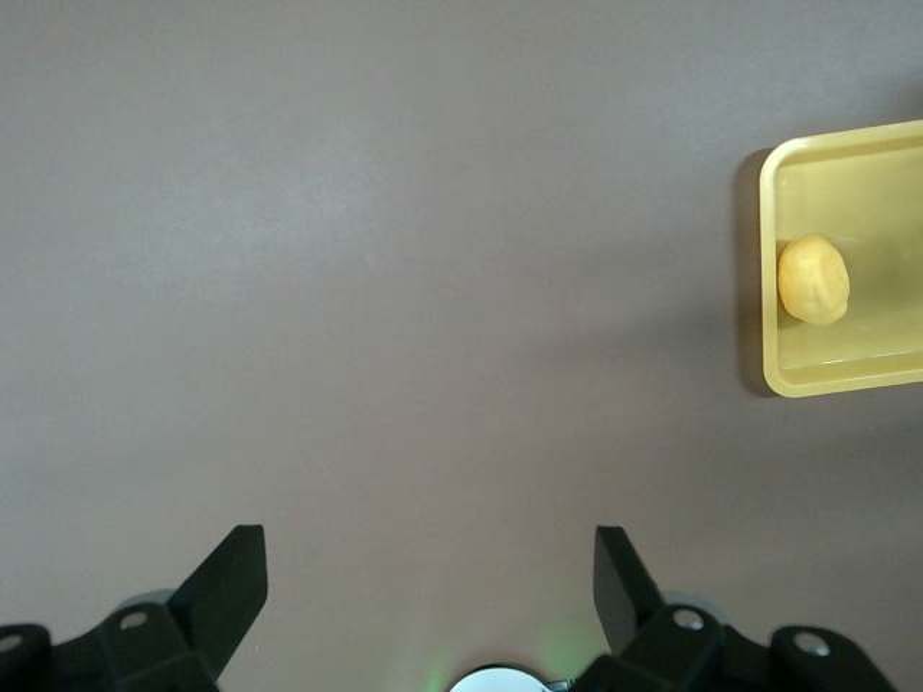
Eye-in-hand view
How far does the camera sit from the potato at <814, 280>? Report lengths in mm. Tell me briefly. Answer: The potato at <814, 280> is at a depth of 531 millimeters.
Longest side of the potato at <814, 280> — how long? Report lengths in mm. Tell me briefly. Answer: From one end to the other, the potato at <814, 280> is roughly 87 millimeters.
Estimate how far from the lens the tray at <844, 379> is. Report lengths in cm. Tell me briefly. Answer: The z-distance from the camera to the tray at <844, 379> is 58.6 centimeters.
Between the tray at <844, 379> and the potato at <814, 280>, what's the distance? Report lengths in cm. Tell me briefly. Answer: Going straight from the tray at <844, 379> to the potato at <814, 280> covers 13.1 centimeters.
